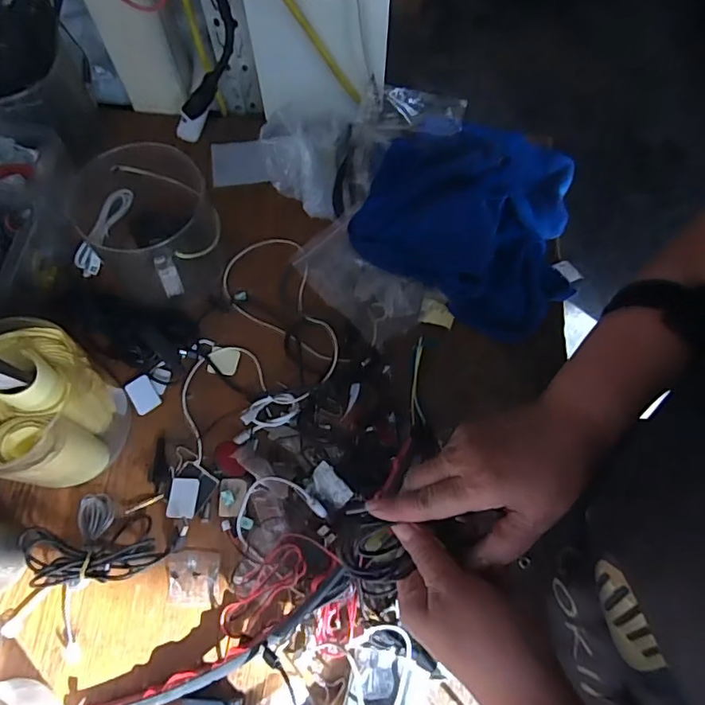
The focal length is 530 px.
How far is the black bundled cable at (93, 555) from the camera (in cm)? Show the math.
Opposite edges: (24, 560), (179, 541)
Real size ≈ 14.0 cm
Size in pixels = √((179 − 24)² + (560 − 541)²) = 156 px
Distance = focal length × real size ÷ size in pixels = 530 × 14.0 ÷ 156 = 47.6 cm
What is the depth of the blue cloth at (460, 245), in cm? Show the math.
Opposite edges: (347, 226), (566, 226)
Real size ≈ 24.2 cm
Size in pixels = 566 − 347 = 219 px
Distance = focal length × real size ÷ size in pixels = 530 × 24.2 ÷ 219 = 58.6 cm
